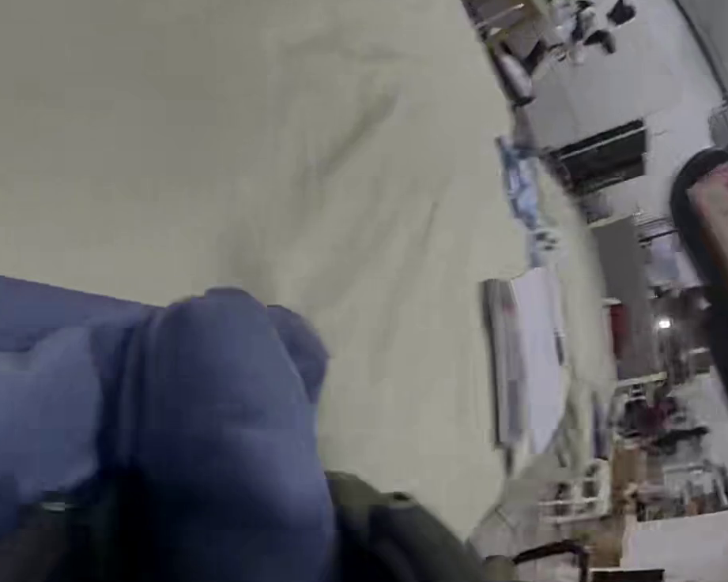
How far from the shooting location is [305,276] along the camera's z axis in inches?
8.66

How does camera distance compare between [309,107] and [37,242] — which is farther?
[309,107]

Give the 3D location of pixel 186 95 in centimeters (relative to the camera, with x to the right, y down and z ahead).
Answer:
(-7.4, -8.9, 17.7)

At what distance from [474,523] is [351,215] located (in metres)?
0.282

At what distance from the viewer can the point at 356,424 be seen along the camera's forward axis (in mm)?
237

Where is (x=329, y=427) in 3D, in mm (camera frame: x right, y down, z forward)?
(-15, 67, 217)

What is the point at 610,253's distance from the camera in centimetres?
321.8

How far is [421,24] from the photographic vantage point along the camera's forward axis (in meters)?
0.509

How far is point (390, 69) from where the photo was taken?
371 millimetres

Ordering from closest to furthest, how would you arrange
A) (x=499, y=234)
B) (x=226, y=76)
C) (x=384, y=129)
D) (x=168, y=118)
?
(x=168, y=118)
(x=226, y=76)
(x=384, y=129)
(x=499, y=234)

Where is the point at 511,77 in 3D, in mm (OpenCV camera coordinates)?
(1354, -1736, 3512)

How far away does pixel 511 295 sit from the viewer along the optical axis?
49.5 centimetres

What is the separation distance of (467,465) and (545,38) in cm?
407.2

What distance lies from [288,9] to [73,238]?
0.750ft

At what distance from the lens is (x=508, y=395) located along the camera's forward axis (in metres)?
0.435

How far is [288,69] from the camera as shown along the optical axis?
24.6cm

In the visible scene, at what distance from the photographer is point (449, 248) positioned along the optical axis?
0.385 m

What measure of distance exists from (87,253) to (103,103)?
2.45 inches

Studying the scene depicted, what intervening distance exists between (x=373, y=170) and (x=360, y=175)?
0.066 feet

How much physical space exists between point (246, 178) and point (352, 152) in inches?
4.10

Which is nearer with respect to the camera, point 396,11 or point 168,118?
point 168,118

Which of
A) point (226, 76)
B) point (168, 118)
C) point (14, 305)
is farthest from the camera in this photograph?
point (226, 76)

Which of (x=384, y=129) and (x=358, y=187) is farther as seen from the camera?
(x=384, y=129)
